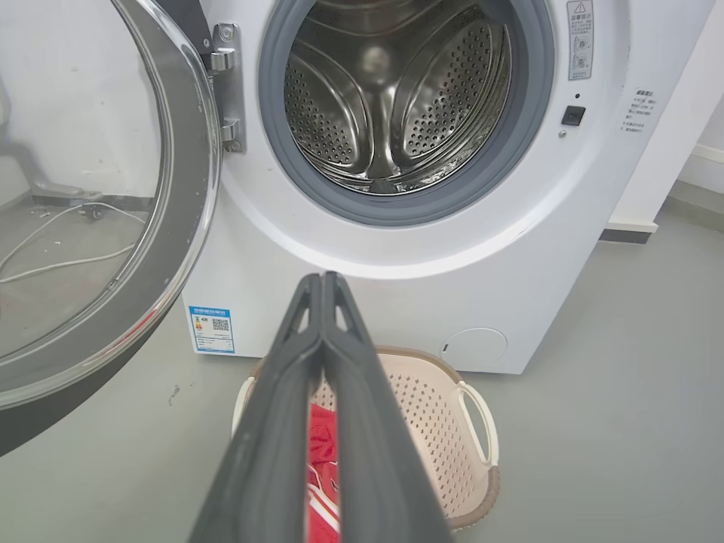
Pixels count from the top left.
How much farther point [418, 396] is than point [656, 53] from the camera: 0.189m.
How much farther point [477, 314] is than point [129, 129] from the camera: 0.335m.
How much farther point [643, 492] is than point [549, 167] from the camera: 0.098m.
